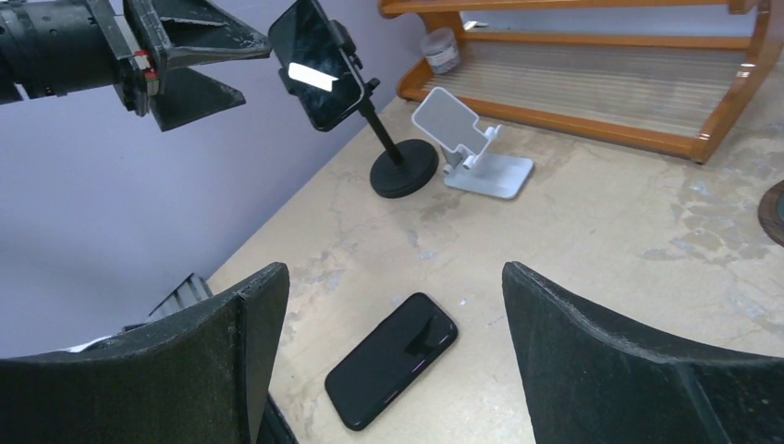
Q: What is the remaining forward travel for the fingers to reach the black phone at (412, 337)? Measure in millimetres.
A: 95 mm.
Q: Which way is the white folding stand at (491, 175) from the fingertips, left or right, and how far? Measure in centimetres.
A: Right 12.1 cm.
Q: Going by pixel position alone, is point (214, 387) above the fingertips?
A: No.
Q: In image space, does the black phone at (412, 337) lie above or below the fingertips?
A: Below.
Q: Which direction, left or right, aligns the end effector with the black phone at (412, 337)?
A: Right.
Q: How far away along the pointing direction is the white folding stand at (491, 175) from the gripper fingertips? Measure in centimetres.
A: 30.0 cm.
